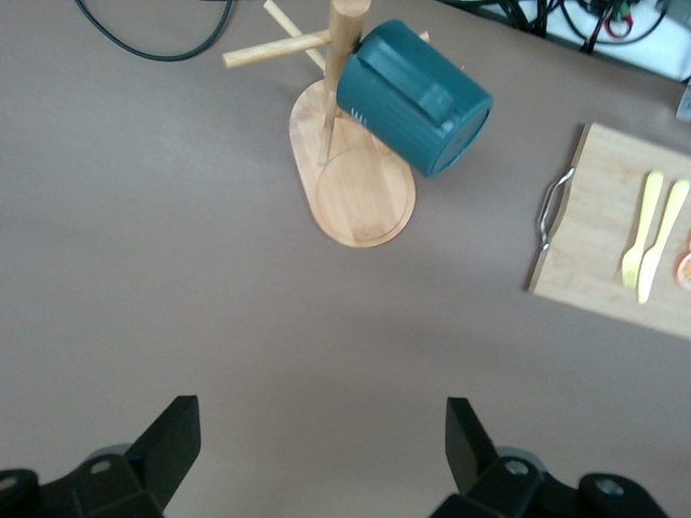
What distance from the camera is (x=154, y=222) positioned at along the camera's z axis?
531 mm

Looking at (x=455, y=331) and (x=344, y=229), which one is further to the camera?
(x=455, y=331)

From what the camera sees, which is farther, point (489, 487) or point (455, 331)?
point (455, 331)

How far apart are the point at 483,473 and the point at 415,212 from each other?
1.539ft

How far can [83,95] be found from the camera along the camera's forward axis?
504 mm

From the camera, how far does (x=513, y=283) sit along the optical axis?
58.4cm

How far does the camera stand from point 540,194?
0.570 m

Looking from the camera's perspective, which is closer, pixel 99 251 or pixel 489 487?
pixel 489 487

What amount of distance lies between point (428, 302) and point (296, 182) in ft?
0.787

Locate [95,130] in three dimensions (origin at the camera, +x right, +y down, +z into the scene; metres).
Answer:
(-0.312, -0.164, 0.510)

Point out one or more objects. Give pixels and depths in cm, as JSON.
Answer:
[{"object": "wooden cutting board", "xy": [590, 249], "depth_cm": 57.0}, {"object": "dark teal cup", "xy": [416, 96], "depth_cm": 27.2}, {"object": "wooden mug tree", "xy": [356, 188], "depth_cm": 53.9}]

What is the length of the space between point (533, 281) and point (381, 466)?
13.42 inches

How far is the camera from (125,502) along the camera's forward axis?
0.085 m

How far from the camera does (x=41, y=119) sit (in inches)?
19.81

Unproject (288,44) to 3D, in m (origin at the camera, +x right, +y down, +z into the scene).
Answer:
(-0.041, -0.149, 0.284)

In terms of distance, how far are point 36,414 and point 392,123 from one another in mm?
588

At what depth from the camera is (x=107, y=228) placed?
52.6 centimetres

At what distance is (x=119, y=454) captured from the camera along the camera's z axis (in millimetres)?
111
